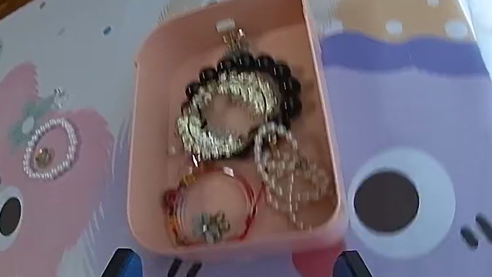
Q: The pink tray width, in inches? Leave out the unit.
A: 5.4
